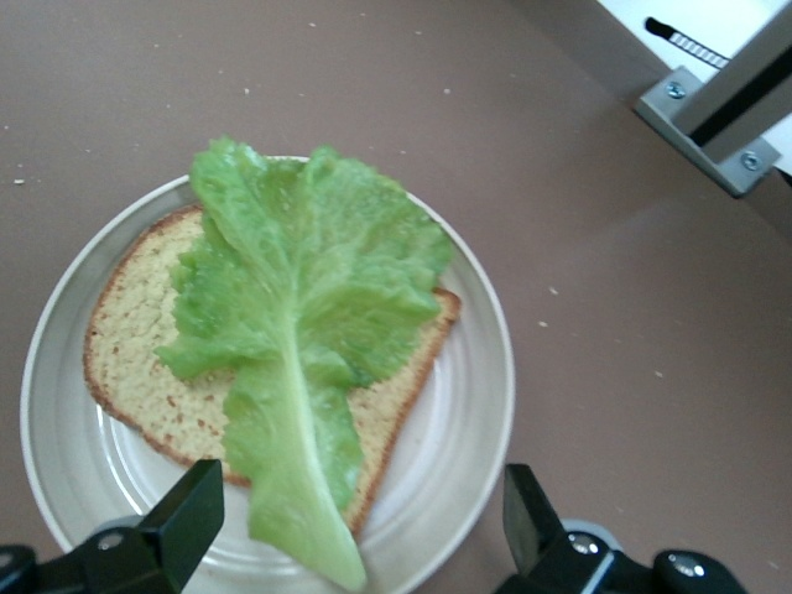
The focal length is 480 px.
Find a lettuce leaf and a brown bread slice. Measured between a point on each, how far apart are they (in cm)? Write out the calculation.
Lettuce leaf: at (306, 281), depth ≈ 18.7 cm
Brown bread slice: at (177, 415), depth ≈ 19.3 cm
Gap in the image plane ≈ 7.6 cm
Depth gap = 19.3 - 18.7 = 0.6 cm
Straight-line distance = sqrt(gap in the image plane^2 + depth gap^2) = sqrt(7.6^2 + 0.6^2) = 7.6 cm
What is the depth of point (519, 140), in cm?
27.2
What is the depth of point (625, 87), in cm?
28.9
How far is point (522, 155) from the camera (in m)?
0.27
